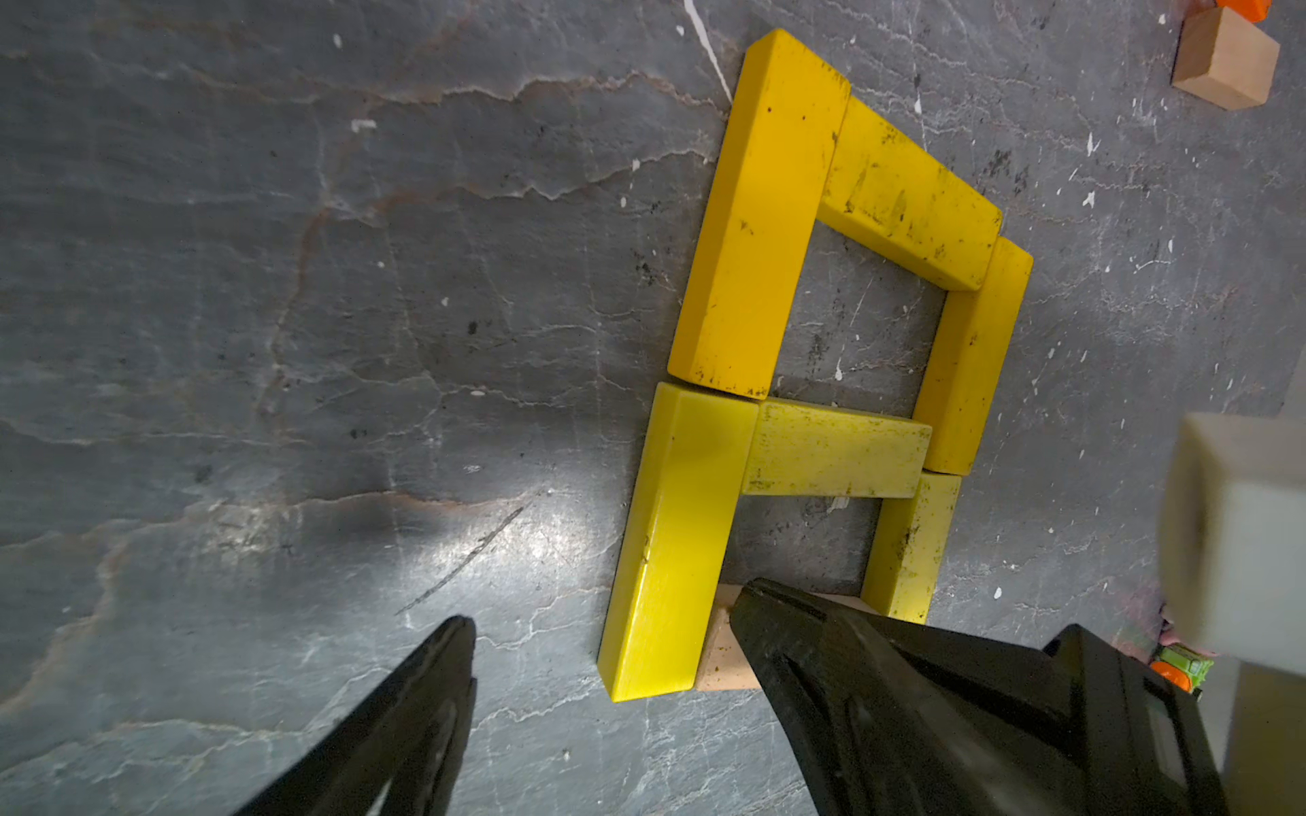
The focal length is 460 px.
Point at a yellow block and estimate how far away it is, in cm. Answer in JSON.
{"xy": [791, 94], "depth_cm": 12.2}
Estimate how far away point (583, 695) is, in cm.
14.9
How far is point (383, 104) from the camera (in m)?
0.10
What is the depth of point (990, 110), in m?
0.18
